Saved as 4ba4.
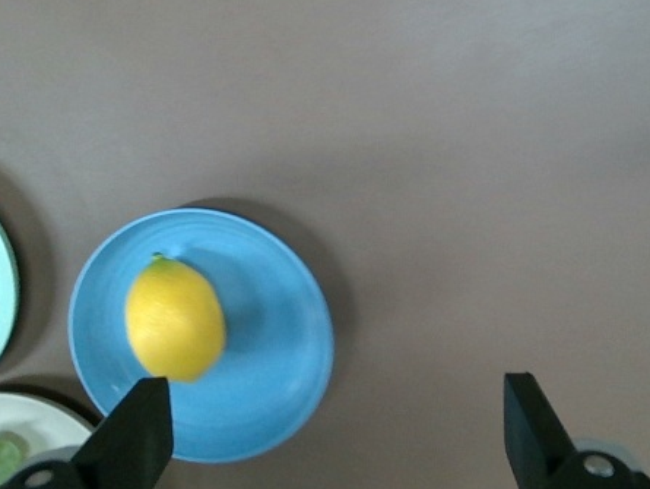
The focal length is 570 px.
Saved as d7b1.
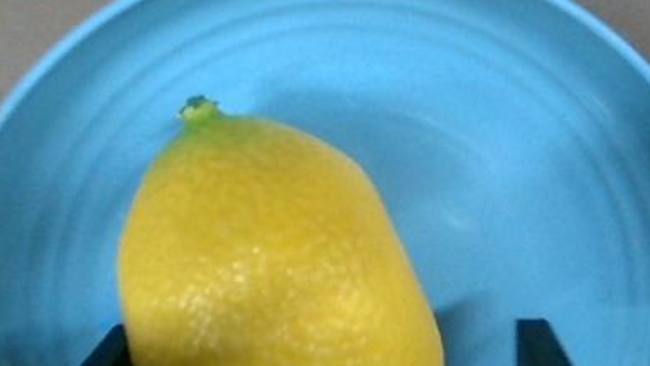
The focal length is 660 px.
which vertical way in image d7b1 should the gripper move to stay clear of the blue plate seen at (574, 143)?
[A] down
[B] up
A
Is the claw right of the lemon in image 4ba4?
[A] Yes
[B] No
A
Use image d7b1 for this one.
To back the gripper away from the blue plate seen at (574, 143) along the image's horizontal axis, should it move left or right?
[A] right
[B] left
B
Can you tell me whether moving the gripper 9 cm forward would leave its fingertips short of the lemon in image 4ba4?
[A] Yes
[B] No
A
